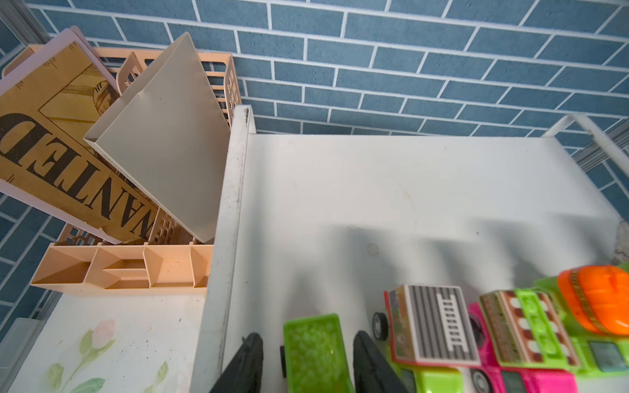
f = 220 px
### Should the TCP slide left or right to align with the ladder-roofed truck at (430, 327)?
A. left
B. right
B

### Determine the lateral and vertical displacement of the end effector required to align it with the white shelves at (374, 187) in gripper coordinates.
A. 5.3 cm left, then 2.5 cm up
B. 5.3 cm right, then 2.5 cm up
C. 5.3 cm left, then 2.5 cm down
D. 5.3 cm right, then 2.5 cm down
B

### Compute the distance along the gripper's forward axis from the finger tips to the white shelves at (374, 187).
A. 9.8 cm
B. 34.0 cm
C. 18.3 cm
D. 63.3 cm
A

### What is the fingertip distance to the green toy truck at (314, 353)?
0.7 cm

